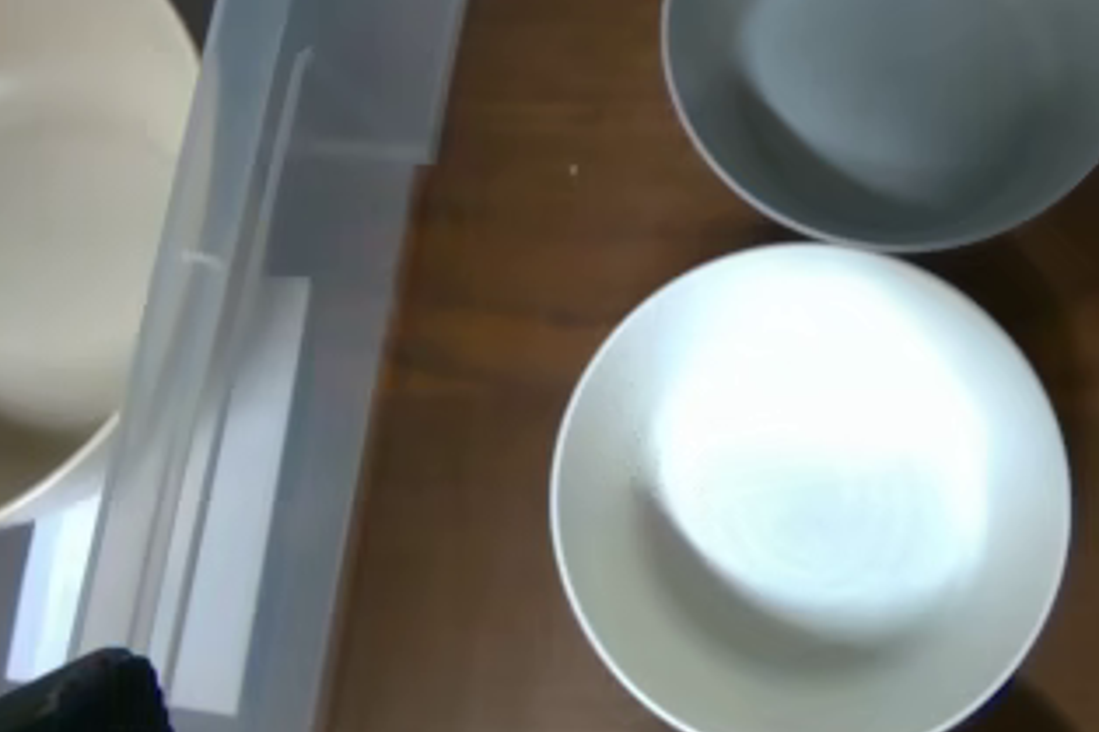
### Does the white bowl at column 813, row 481 span less than 80 mm in width? (yes/no)
no

### In which direction, left or right, would the white bowl at column 813, row 481 need to slide to be horizontally centred in this wrist-camera image?
left

